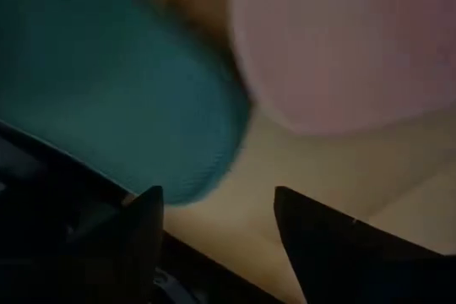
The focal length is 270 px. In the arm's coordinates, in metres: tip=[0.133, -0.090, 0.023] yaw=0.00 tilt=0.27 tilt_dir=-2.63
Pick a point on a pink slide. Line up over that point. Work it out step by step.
Pink slide: pixel (351, 62)
Where the gripper would land: (233, 152)
Error right in the picture ≈ 0.049 m
Error up in the picture ≈ 0.048 m
Picture right, in the arm's axes = (cos(yaw), sin(yaw)) = (cos(0.00), sin(0.00)) = (1.000, 0.000)
Picture up, in the arm's axes = (-sin(yaw), cos(yaw)) = (0.000, 1.000)
Move = error right × picture right + error up × picture up = 0.049 × (1.000, 0.000) + 0.048 × (0.000, 1.000) = (0.049, 0.048) m
New position = tip + move = (0.133, -0.090) + (0.049, 0.048) = (0.182, -0.042) m
Distance to move = √(0.049² + 0.048²) = 0.069 m
Lined up already (within 0.02 m)? 0.069 ≥ 0.02, so no
